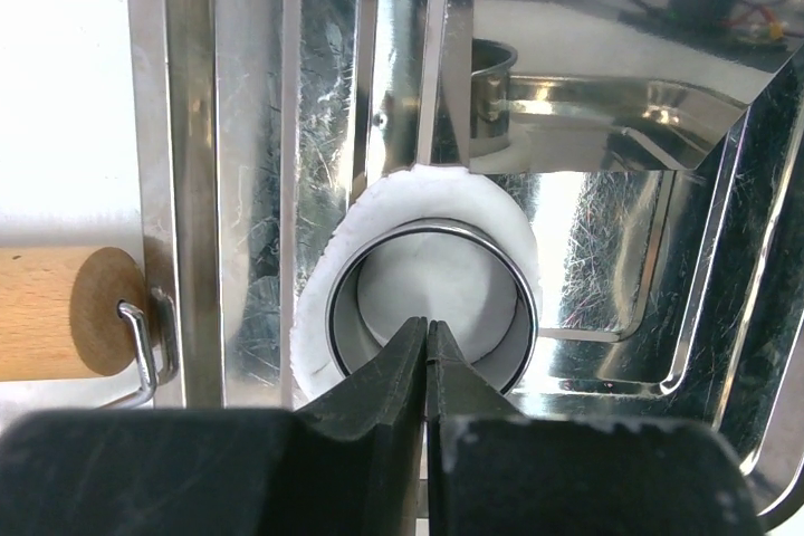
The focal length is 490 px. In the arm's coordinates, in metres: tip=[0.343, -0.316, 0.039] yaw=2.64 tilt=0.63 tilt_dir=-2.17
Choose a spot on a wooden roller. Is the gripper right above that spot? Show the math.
Wooden roller: at (51, 329)
Where the gripper would land: (426, 304)
Error right in the picture ≈ -0.103 m
Error up in the picture ≈ 0.006 m, ignoring height (the point only appears below the landing spot because of the viewpoint)
Picture right, in the arm's axes = (cos(yaw), sin(yaw)) = (cos(2.64), sin(2.64)) = (-0.877, 0.481)
Picture up, in the arm's axes = (-sin(yaw), cos(yaw)) = (-0.481, -0.877)
Move = error right × picture right + error up × picture up = -0.103 × (-0.877, 0.481) + 0.006 × (-0.481, -0.877) = (0.087, -0.055) m
Goal = tip + move = (0.343, -0.316) + (0.087, -0.055) = (0.430, -0.371) m
Length of the move = √(0.087² + (-0.055)²) = 0.103 m
Lined up (within 0.02 m)? 0.103 ≥ 0.02, so no
